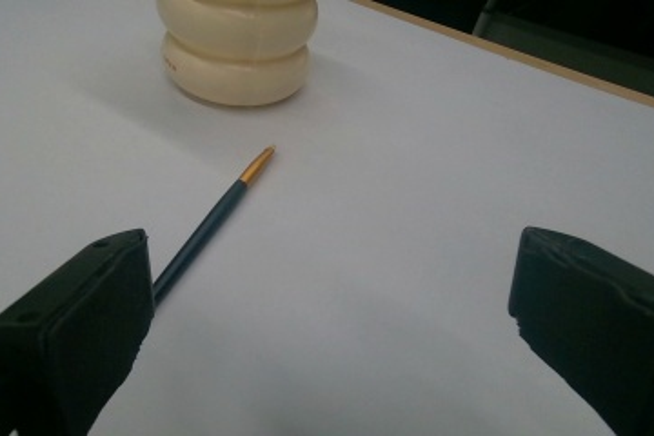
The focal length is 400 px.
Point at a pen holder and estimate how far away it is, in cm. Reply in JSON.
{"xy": [235, 53], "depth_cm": 23.5}
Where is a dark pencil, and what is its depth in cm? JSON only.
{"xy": [222, 209], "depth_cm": 19.4}
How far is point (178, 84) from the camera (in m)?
0.26
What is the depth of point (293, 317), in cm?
16.4
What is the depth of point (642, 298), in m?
0.06
